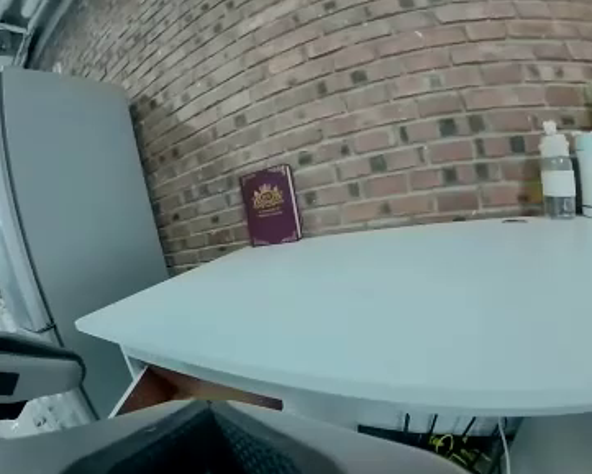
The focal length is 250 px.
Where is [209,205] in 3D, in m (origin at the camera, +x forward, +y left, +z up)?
(0.863, 0.306, 0.120)

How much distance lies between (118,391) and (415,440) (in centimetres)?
103.1

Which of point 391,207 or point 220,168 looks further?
point 220,168

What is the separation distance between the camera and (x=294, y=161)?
29.44 inches

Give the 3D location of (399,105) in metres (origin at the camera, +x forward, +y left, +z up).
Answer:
(0.640, -0.278, 0.336)

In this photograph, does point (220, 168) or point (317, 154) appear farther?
point (220, 168)

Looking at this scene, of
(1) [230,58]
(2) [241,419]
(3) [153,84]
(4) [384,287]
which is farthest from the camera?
(3) [153,84]

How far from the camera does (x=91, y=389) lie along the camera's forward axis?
48.6 cm

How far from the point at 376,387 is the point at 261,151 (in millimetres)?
746

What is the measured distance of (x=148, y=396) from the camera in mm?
337

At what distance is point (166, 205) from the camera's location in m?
0.923

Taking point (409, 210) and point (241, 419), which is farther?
point (409, 210)

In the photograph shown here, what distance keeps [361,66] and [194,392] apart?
87.0cm

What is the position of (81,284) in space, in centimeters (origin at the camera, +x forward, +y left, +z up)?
(54.0, 62.4, -12.4)

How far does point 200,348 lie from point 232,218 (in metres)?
0.693

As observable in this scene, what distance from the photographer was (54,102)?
515mm

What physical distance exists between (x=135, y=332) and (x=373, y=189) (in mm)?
655

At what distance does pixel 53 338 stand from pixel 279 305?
0.672 metres

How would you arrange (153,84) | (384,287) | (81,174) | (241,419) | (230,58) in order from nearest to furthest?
(241,419) < (384,287) < (81,174) < (230,58) < (153,84)

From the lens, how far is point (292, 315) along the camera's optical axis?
0.232m

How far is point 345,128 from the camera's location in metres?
0.691

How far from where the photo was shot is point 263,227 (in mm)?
759

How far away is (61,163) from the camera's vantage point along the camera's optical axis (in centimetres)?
53.0
